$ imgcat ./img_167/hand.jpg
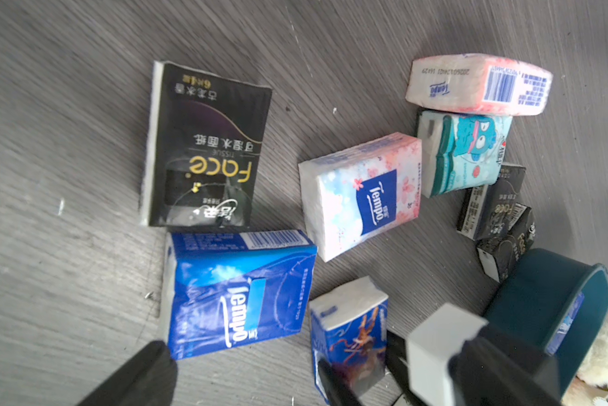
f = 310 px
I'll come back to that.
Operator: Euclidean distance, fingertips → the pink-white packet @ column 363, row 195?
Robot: Around 9.4 cm, I'd say.
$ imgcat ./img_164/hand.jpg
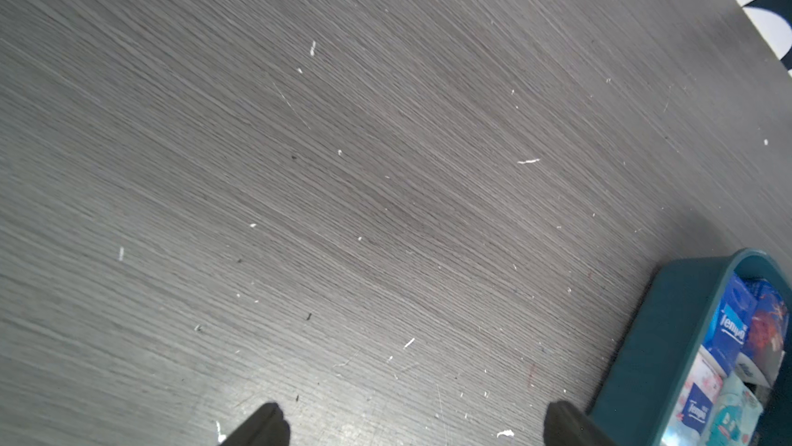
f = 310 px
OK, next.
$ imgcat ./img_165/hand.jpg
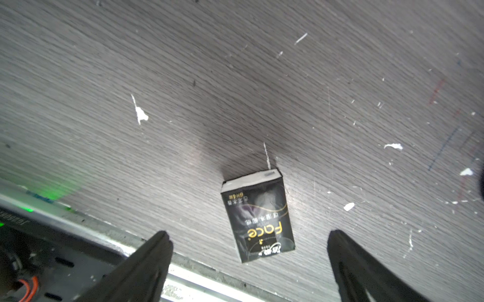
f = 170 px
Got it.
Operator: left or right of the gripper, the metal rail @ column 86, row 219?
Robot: Should be left.
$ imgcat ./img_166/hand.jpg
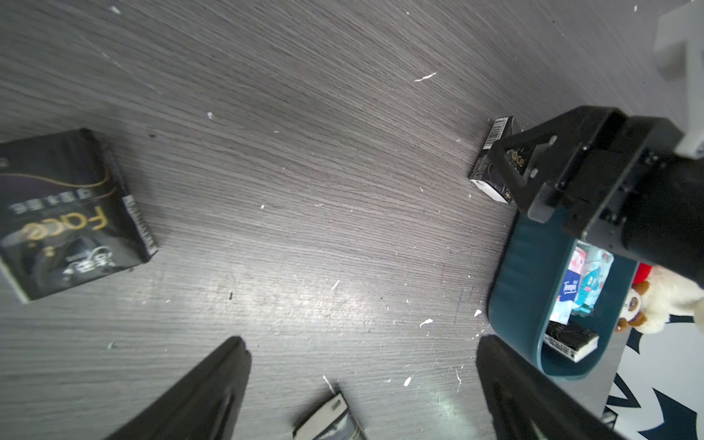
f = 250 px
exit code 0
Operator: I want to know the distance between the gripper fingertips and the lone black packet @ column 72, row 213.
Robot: About 13.7 cm.
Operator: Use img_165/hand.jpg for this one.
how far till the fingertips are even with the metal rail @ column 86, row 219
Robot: 4.0 cm.
